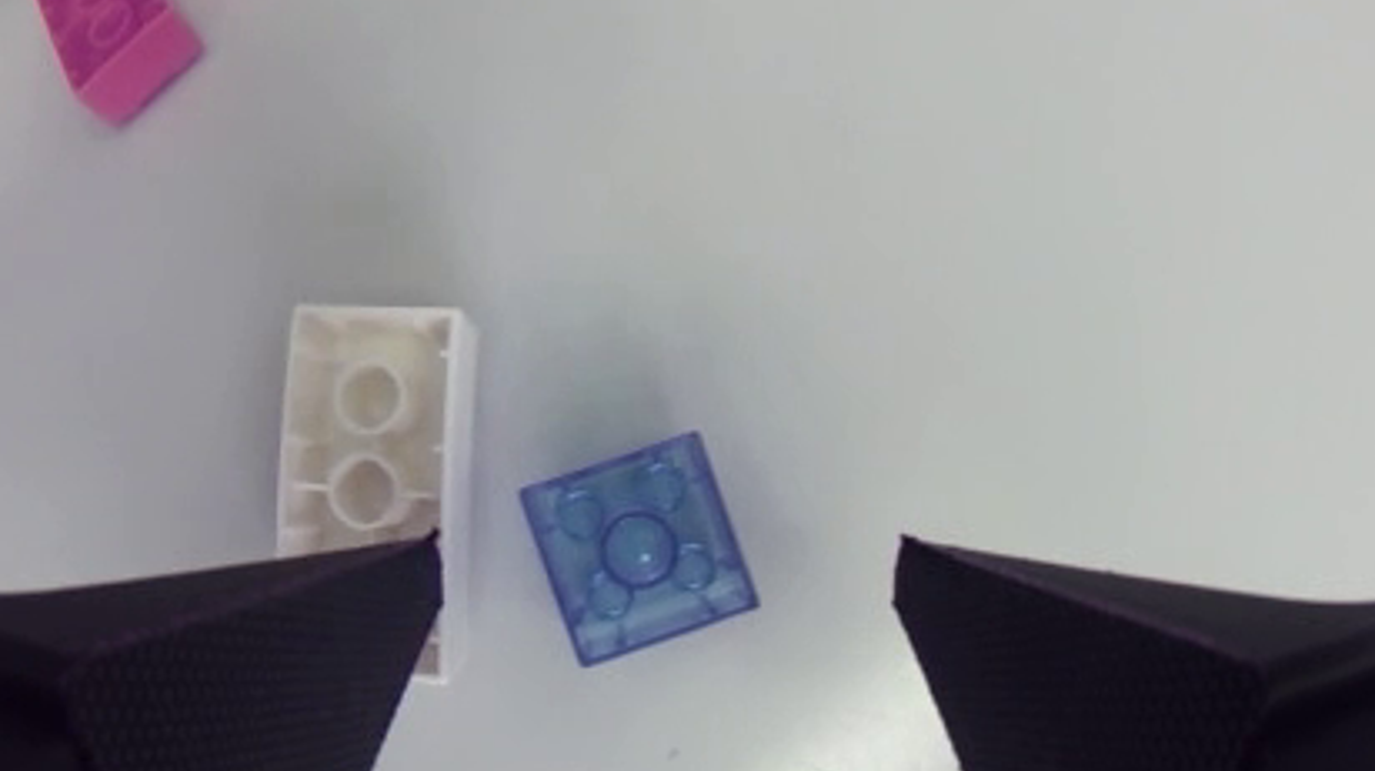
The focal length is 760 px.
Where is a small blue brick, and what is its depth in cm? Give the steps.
Pixel: (629, 522)
Endpoints: (608, 462), (669, 635)
Apparent size = sqrt((669 - 608)**2 + (635 - 462)**2) = 183 px
True size ~ 3.1 cm
Distance = focal length * true size / apparent size = 760 * 3.1 / 183 = 12.9 cm
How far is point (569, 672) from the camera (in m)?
0.136
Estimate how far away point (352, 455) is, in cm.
11.9
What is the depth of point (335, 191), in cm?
14.9
